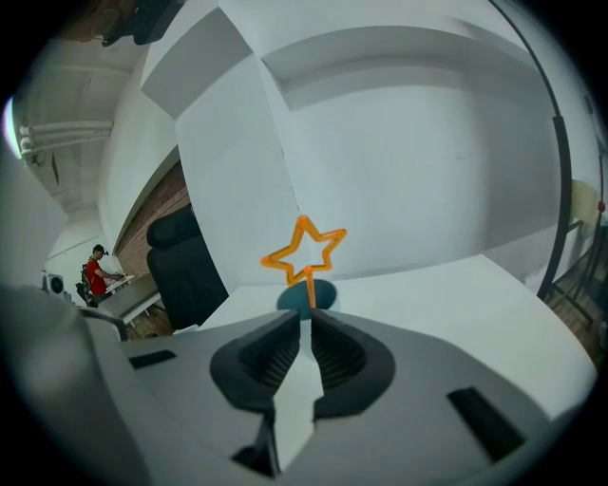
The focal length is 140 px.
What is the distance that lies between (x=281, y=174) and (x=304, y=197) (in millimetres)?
96

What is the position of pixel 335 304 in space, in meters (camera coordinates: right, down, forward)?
(0.036, 0.073, 0.156)

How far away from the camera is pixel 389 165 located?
405 millimetres

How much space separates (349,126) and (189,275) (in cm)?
92.0

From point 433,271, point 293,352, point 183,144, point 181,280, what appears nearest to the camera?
point 293,352

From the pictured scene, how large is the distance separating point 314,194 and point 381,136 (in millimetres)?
304

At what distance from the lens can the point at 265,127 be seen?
0.983 feet

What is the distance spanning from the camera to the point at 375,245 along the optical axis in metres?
0.51

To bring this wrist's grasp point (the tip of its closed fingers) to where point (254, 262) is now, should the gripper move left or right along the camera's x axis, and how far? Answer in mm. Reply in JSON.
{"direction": "left", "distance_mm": 157}

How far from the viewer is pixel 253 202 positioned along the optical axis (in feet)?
1.24

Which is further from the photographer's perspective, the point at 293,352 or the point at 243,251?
the point at 243,251

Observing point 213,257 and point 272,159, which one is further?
point 213,257

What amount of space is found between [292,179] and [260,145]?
124 mm

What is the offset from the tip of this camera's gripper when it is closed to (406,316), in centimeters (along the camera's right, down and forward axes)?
(19.1, 8.4, 10.6)

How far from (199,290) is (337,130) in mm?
899

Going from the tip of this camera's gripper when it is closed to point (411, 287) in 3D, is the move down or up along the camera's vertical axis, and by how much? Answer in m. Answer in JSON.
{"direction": "down", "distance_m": 0.050}

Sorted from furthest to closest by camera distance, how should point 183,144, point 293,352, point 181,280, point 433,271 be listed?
point 181,280 → point 183,144 → point 433,271 → point 293,352

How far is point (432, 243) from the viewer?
1.457 ft

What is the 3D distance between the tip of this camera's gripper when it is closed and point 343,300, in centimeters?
23.4

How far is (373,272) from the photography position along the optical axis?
54.6 cm

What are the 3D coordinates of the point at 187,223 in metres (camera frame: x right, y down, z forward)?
(-0.553, -0.084, 0.568)

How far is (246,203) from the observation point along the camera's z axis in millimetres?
384

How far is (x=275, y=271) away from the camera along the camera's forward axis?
436 mm

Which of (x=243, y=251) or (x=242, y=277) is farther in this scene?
(x=242, y=277)

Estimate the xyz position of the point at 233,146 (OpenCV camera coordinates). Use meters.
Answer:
(-0.200, -0.265, 0.336)

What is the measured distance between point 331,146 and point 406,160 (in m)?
0.26

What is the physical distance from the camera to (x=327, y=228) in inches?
21.01
